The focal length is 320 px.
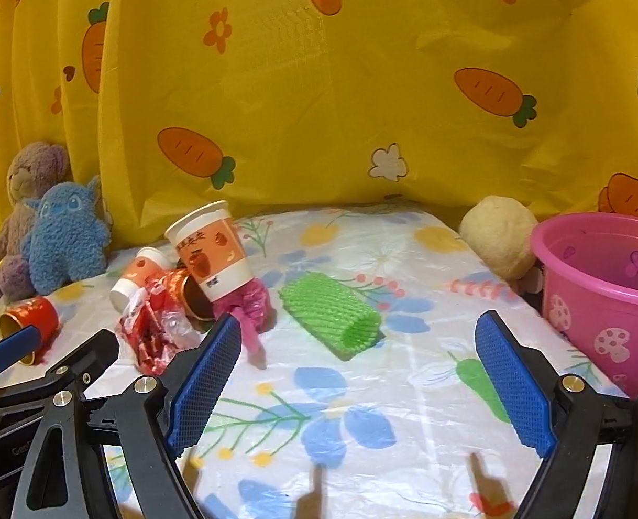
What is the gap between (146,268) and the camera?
14.29 inches

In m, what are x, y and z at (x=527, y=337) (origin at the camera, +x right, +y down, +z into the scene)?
(0.187, 0.076, 0.245)

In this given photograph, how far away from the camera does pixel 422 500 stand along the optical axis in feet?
0.48

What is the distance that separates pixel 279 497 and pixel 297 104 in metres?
0.46

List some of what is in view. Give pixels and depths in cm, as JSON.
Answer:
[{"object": "shiny flowered plastic sheet", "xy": [359, 415], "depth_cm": 21.8}]

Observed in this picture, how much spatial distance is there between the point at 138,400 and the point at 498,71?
2.067 ft

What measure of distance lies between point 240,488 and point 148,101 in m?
0.58

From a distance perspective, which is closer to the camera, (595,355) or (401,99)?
(595,355)

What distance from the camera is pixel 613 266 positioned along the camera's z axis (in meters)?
0.30

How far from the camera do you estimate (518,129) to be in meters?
0.48

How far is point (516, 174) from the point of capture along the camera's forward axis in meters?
0.53

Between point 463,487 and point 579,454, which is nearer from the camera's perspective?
point 579,454

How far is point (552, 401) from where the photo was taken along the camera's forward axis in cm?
6.1

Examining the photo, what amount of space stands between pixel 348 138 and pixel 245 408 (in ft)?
1.24

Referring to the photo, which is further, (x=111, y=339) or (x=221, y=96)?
(x=221, y=96)

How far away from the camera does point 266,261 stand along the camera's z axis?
1.542 feet

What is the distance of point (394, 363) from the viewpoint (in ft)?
0.85

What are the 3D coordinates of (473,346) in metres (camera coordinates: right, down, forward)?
(0.134, 0.079, 0.256)
